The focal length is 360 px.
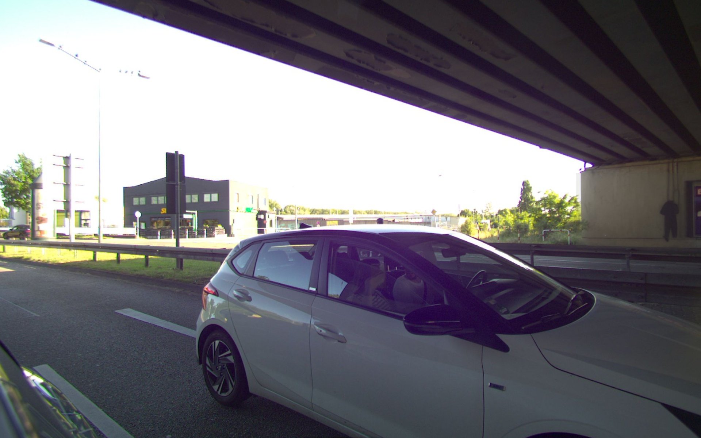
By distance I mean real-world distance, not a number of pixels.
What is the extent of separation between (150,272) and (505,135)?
13688 mm

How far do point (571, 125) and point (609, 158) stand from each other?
9139 mm

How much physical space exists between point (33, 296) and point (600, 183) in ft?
83.3

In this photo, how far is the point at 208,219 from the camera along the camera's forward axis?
4852cm

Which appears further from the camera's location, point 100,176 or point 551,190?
point 551,190

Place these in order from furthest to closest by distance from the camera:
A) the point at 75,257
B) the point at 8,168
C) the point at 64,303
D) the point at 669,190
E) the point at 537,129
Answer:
the point at 8,168, the point at 669,190, the point at 75,257, the point at 537,129, the point at 64,303

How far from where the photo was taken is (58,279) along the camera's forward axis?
10949mm

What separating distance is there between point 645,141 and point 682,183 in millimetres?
4782

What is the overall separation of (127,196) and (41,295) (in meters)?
51.3

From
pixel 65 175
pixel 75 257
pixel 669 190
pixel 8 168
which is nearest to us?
pixel 75 257

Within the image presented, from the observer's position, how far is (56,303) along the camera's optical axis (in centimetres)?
718

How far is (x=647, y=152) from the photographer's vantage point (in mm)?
20183

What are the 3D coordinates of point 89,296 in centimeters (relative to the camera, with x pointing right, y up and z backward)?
(-549, -164, -781)

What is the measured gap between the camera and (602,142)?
53.5ft

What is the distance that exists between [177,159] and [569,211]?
5019 centimetres

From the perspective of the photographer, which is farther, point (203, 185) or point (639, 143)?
point (203, 185)

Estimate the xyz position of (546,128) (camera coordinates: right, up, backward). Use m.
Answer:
(7.76, 3.35, -14.00)

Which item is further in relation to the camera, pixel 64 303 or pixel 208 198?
pixel 208 198

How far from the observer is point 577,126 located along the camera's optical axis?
539 inches

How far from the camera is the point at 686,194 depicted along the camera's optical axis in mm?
18574

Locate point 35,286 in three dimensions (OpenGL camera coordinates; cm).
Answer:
(-806, -174, -950)

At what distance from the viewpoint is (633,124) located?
15.5m

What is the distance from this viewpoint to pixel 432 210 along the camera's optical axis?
3056 centimetres
